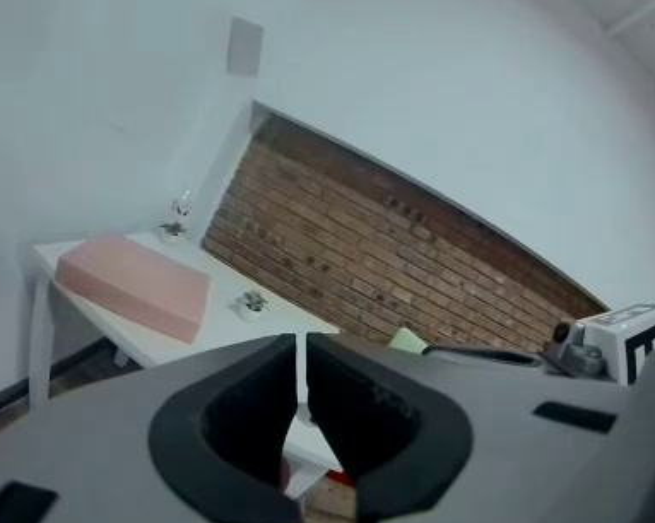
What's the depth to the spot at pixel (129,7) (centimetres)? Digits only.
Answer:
32.9
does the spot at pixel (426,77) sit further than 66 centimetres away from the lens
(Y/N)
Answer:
Y
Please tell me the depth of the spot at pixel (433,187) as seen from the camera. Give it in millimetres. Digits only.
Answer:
997
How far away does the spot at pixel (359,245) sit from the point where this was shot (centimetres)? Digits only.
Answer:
119.2
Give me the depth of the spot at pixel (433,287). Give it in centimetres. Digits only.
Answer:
123.2
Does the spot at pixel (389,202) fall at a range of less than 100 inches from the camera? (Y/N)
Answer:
Y
